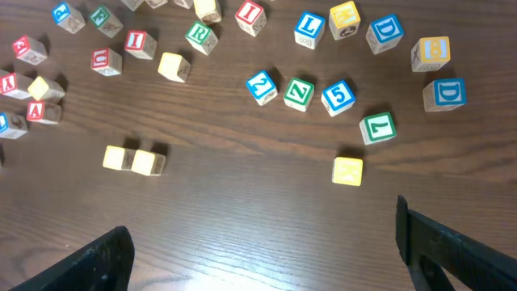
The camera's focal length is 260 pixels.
[request] Is the block at (431, 49) sitting left or right of the yellow cube at (347, 173) in the photo?
[reply] right
[request] Does the blue-faced cube at (309, 29) lie to the right of the claw here?
[reply] Yes
[request] Which vertical image direction should the gripper follow to keep its distance from the blue-faced cube at (309, 29)?
[reply] down
[request] relative to the blue-faced cube at (309, 29), is the yellow cube at (347, 173) down or up in the photo
[reply] down
